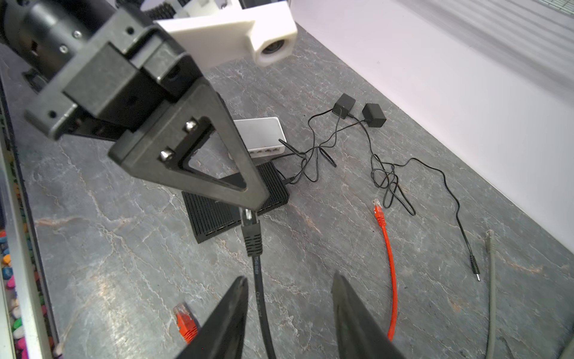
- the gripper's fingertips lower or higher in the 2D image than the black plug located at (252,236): lower
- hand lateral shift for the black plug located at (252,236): left by 2.5 cm
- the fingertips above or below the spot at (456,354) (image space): above
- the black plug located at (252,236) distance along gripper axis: 4.7 cm
